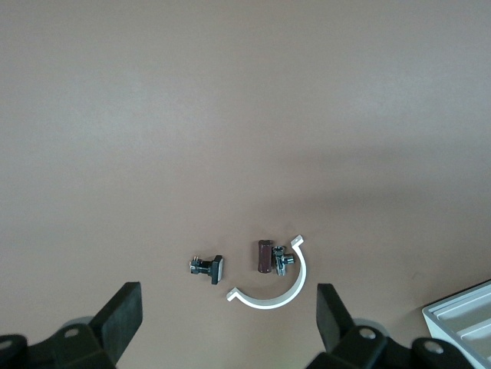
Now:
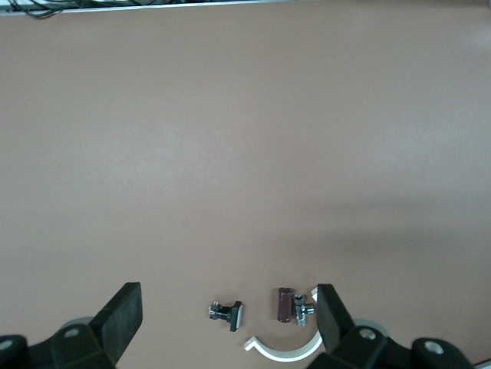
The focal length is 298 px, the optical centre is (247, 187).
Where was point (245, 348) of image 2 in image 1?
[228, 299]
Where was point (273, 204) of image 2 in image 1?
[250, 156]
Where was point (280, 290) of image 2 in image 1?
[260, 242]
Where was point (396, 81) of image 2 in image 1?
[379, 18]
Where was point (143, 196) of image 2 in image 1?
[111, 153]
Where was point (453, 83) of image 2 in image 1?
[440, 20]
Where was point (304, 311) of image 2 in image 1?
[283, 262]
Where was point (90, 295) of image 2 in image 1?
[66, 257]
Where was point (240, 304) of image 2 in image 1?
[220, 257]
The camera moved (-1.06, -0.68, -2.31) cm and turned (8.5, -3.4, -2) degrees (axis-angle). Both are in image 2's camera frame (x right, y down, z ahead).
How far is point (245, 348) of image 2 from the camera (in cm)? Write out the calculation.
Match in image 1: (228, 299)
Lens distortion: small
Corrected for the turn = (228, 299) rotated by (-8.5, 3.4, 2) degrees = (240, 352)
Disparity in x = 240 - 245 = -5 px, too small to triangulate
Depth by eye ≈ 59.5 cm
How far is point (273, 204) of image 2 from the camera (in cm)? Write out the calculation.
Match in image 1: (250, 156)
Lens distortion: small
Corrected for the turn = (250, 156) rotated by (-8.5, 3.4, 2) degrees = (268, 201)
Disparity in x = 268 - 273 = -5 px, too small to triangulate
Depth by eye ≈ 60.3 cm
